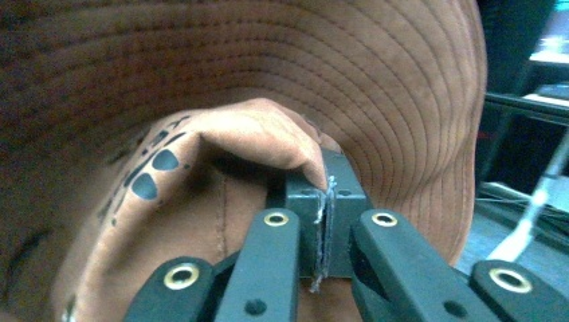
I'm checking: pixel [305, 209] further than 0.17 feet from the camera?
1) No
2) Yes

2

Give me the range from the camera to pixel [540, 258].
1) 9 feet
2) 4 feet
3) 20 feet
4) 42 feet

2

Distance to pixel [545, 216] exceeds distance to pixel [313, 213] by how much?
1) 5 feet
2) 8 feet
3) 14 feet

1

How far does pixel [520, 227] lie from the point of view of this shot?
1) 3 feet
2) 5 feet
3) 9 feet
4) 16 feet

2

